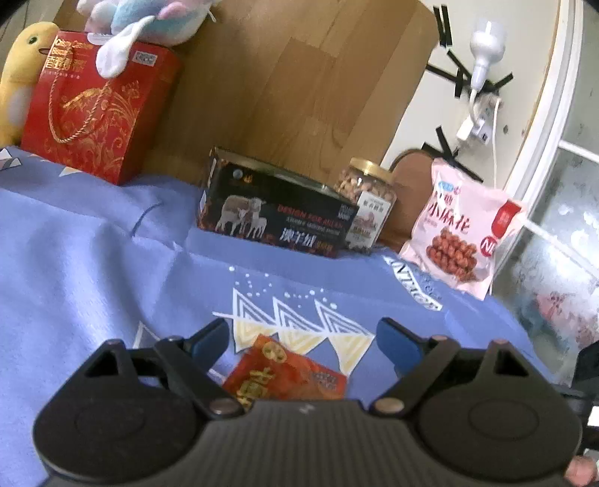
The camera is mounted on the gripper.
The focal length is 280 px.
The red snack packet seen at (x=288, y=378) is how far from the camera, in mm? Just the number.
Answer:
159
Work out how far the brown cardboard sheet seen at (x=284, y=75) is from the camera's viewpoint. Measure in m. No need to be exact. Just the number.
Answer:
0.40
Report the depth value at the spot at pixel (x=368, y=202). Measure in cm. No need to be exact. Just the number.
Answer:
45
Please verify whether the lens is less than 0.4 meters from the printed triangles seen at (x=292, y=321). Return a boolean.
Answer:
True
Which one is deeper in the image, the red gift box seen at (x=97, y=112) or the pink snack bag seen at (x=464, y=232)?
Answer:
pink snack bag
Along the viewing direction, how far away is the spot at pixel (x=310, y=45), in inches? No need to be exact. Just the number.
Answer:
15
